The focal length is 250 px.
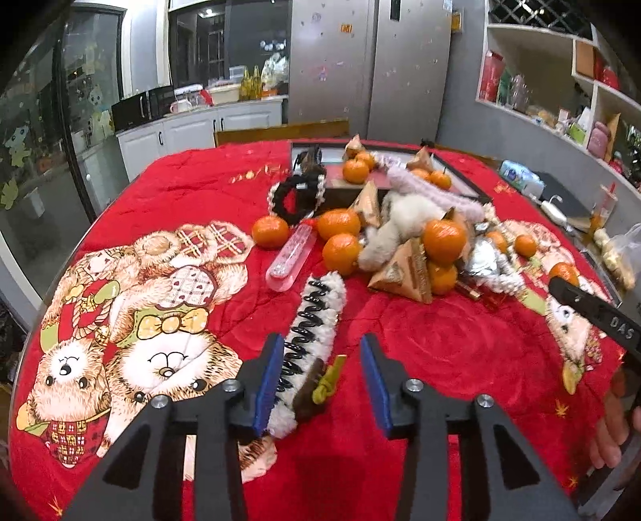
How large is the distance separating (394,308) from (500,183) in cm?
56.1

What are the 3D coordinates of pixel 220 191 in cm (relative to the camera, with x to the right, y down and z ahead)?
(-15.9, -13.1, 34.8)

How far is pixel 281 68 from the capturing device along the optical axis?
1247 millimetres

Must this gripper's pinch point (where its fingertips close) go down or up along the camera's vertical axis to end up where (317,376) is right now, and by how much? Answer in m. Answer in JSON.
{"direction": "down", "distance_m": 0.023}

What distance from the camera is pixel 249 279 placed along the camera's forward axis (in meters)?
0.221

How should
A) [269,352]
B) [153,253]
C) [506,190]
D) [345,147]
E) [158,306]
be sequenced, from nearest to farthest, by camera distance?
1. [269,352]
2. [158,306]
3. [153,253]
4. [345,147]
5. [506,190]

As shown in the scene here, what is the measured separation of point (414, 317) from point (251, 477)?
0.177m

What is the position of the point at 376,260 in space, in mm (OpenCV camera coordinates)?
(47, -12, 205)

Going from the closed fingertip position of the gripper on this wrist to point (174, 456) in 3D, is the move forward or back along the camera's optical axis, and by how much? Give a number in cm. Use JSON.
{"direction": "back", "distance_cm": 8.0}

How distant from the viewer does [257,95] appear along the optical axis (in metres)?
1.342

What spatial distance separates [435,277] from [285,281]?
0.133m

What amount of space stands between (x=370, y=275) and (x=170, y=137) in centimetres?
188.0

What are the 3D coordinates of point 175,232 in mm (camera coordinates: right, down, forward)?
(-184, -53, 268)

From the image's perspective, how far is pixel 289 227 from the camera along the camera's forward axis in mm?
283

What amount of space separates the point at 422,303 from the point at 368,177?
0.858 ft

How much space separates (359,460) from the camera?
119 millimetres

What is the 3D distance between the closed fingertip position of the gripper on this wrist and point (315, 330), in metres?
0.014

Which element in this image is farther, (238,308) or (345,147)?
(345,147)

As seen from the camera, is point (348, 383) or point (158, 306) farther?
point (158, 306)

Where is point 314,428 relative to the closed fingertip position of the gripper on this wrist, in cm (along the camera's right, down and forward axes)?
(-0.4, 6.3, 0.5)

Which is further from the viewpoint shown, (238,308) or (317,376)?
(238,308)

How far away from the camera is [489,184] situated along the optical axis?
0.465 metres

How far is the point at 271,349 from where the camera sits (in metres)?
0.101

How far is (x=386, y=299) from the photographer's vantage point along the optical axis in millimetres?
213

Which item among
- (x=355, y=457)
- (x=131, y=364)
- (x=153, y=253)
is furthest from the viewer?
(x=153, y=253)

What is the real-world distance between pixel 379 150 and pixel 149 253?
1.472ft

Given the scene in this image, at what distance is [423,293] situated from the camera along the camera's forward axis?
20.7 centimetres
